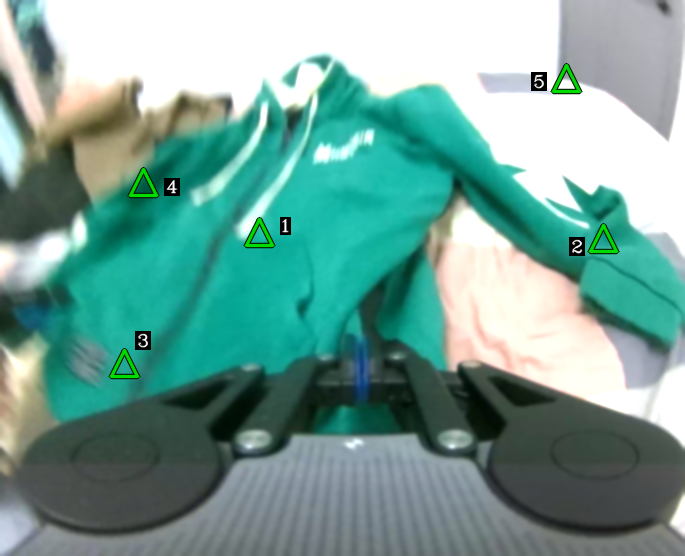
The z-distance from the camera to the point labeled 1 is 0.368 m.
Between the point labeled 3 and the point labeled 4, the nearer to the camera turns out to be the point labeled 3.
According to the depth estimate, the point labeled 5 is 1.252 m from the camera.
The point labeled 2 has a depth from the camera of 0.252 m.
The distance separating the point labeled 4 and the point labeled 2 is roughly 0.583 m.
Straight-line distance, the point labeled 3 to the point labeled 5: 1.996 m.
